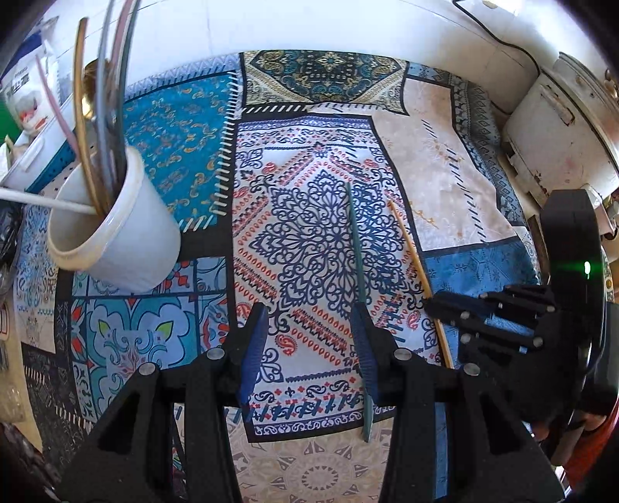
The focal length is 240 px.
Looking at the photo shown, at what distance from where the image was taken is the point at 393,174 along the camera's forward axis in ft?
0.791

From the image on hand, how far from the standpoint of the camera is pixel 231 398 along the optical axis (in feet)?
0.205

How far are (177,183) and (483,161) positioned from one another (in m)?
0.434

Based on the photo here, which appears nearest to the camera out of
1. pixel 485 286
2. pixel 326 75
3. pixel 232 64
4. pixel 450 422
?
pixel 450 422

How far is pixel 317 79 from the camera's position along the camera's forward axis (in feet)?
0.932

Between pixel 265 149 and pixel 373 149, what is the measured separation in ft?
0.410

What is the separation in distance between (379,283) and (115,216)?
0.654ft

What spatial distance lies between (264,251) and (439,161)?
0.247 meters

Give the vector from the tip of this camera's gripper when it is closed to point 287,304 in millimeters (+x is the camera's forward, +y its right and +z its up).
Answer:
(52, -17, -9)

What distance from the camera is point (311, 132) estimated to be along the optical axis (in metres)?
0.257

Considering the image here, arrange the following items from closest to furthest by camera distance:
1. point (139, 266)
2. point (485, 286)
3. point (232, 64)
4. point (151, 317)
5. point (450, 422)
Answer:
point (450, 422) → point (139, 266) → point (151, 317) → point (485, 286) → point (232, 64)

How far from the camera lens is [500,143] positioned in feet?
0.917

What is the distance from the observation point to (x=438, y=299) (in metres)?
0.175

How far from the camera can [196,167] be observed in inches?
8.76

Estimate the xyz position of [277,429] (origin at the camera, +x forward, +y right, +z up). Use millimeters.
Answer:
(143, -25, -139)

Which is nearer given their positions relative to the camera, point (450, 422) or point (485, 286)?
point (450, 422)

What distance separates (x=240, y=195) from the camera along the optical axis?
212 millimetres

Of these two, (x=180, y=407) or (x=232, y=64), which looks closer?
(x=180, y=407)

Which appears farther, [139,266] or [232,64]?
[232,64]

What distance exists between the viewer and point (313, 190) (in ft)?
0.740

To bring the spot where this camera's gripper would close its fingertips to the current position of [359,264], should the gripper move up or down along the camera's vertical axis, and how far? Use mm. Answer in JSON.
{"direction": "up", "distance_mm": 22}

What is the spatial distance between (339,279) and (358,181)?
0.347ft

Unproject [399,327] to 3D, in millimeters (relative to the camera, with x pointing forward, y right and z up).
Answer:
(184, 76, -66)

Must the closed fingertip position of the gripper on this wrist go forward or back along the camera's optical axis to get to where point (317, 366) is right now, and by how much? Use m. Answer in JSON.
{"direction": "forward", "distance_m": 0.036}

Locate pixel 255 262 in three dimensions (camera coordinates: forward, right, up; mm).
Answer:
(192, -45, -11)

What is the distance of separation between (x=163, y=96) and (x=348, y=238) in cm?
34.2

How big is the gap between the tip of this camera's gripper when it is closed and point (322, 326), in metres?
0.056
